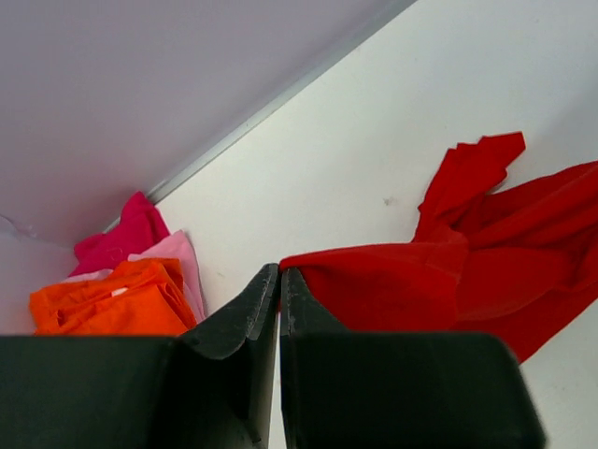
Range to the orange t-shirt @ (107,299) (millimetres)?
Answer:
Around 511 millimetres.
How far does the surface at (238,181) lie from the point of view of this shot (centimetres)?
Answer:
Looks like 64.1 centimetres.
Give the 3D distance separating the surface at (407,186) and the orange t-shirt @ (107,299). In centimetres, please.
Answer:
Best guess: 46.4 centimetres.
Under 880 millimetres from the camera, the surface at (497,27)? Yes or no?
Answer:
Yes
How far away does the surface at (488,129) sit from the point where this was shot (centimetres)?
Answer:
Its depth is about 53.0 centimetres.
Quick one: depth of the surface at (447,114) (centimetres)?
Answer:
About 55.4 centimetres from the camera.
